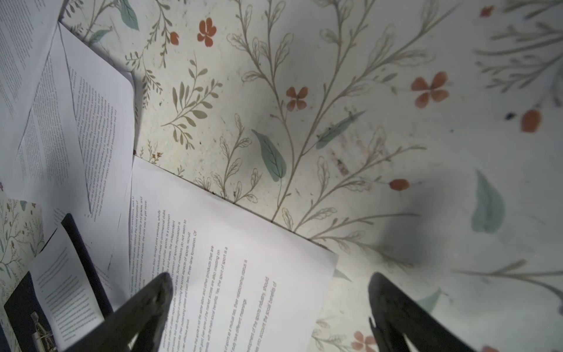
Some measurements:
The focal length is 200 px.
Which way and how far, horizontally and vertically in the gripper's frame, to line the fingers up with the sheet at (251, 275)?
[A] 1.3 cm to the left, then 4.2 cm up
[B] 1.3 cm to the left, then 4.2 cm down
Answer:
B
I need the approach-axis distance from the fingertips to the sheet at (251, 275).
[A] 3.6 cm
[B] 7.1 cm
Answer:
A
